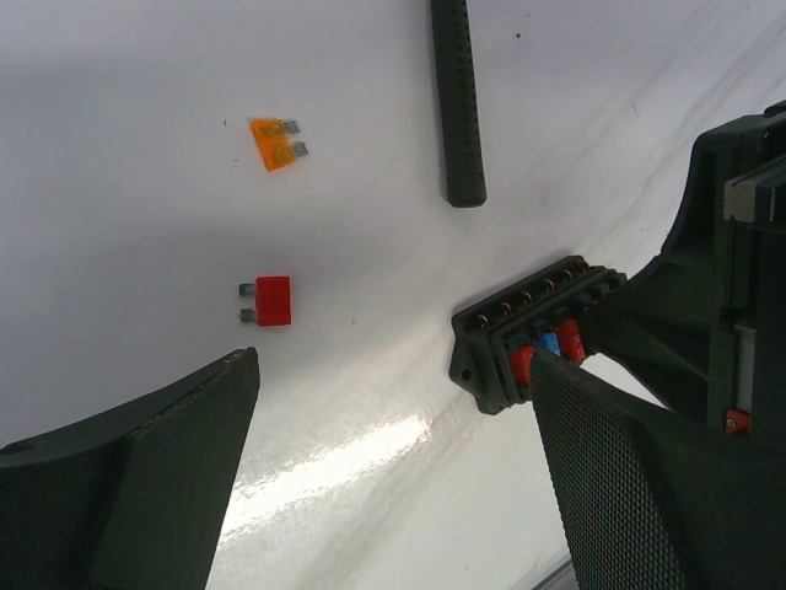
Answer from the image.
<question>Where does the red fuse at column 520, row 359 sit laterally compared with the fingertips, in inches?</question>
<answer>right by 2.4</answer>
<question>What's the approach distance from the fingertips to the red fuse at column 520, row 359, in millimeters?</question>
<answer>31</answer>
